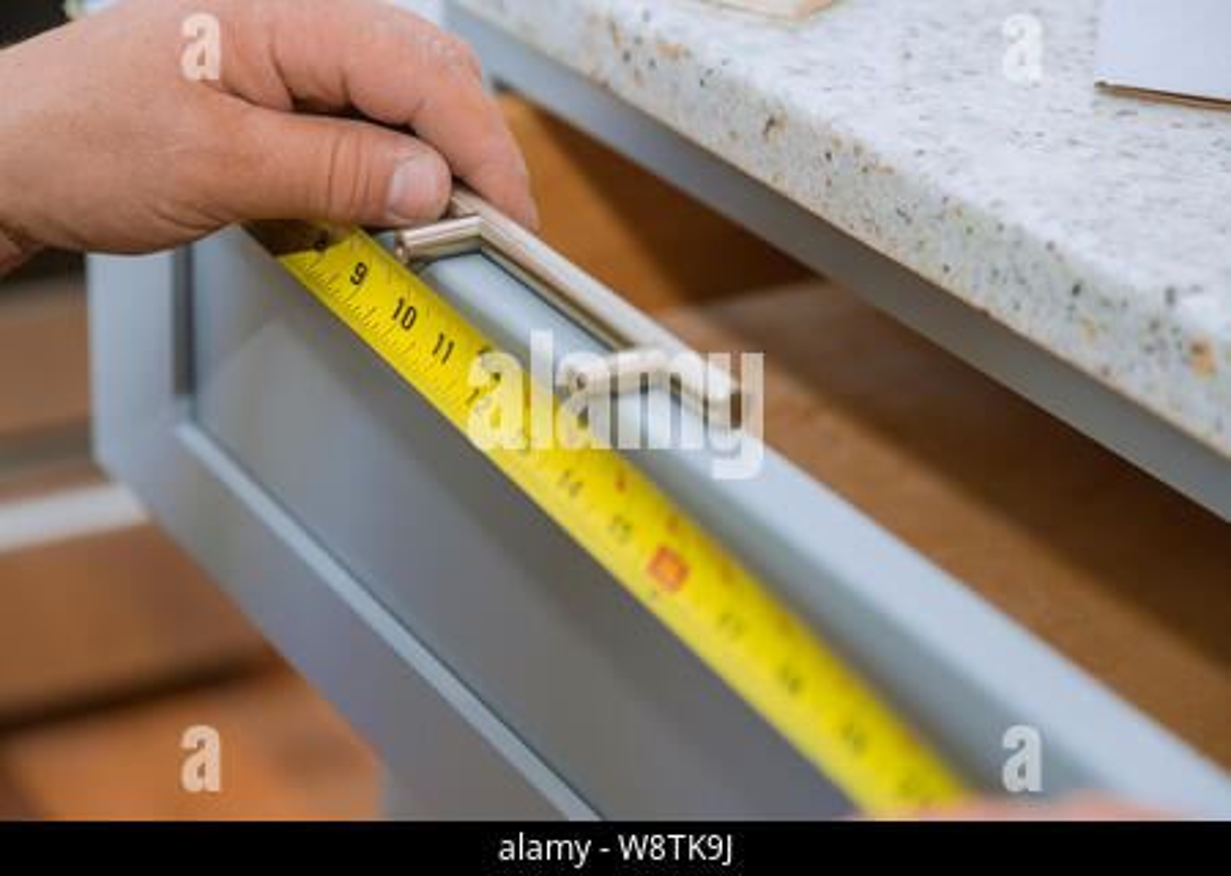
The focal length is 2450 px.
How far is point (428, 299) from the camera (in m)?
0.72
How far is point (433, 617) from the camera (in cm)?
80.0
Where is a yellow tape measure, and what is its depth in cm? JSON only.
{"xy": [627, 529], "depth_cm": 64.3}
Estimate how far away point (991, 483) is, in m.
0.96
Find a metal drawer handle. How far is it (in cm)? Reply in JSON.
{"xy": [581, 305], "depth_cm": 68.7}
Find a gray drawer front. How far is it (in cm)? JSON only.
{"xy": [471, 562], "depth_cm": 76.9}
